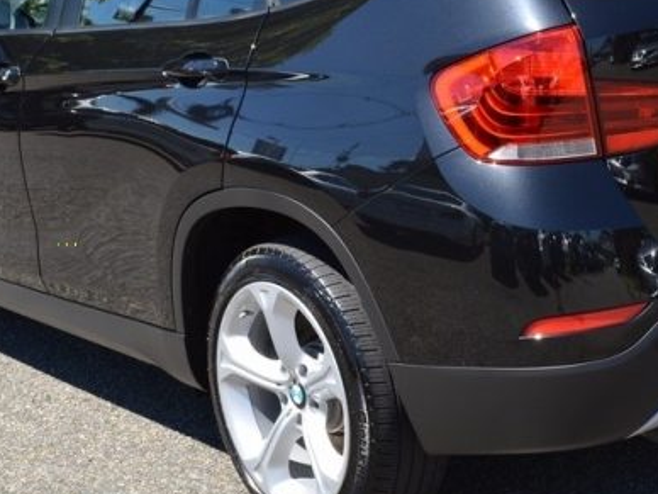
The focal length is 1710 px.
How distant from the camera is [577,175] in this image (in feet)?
11.7

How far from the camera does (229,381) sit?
14.6 feet

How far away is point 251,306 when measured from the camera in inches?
169

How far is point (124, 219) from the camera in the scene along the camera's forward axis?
465cm

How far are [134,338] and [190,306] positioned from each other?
31 cm

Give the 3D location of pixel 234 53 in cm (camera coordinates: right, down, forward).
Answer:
(-23, -48, 423)

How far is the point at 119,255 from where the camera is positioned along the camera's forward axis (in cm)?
472

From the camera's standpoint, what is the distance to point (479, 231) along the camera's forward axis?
3587mm

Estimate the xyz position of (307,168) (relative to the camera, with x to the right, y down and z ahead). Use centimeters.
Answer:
(-5, -18, 393)

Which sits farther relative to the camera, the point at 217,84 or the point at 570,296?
the point at 217,84

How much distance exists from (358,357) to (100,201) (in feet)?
3.75

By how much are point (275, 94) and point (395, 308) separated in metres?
0.63

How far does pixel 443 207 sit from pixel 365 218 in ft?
0.75

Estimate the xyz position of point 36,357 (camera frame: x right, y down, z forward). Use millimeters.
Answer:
(-1031, 387, 6101)

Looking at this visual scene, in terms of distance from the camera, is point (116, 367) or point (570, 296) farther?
point (116, 367)

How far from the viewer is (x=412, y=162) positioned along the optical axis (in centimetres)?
370

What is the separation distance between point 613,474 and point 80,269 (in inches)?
63.1

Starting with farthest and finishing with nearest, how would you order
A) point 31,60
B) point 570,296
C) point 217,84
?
1. point 31,60
2. point 217,84
3. point 570,296

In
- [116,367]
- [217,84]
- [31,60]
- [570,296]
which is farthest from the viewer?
[116,367]

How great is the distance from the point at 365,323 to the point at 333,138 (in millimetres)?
428

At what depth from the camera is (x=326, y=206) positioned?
12.7ft

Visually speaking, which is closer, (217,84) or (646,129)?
(646,129)

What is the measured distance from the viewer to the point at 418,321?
3.76m
